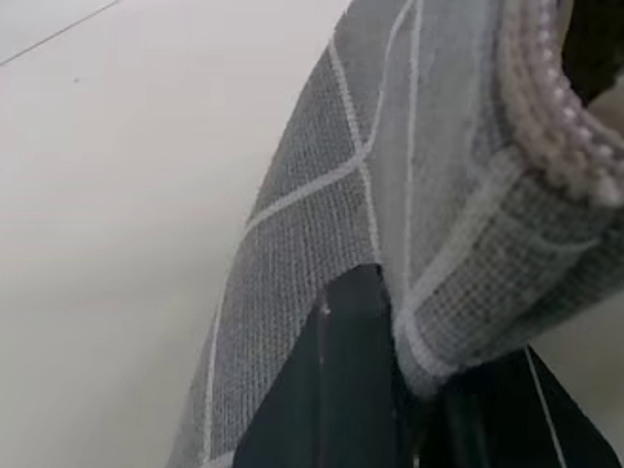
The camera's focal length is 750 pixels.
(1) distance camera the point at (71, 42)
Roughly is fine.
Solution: 29 cm, roughly.
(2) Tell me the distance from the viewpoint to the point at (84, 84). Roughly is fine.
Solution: 26 cm.
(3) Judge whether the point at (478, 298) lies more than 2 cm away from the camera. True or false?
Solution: true
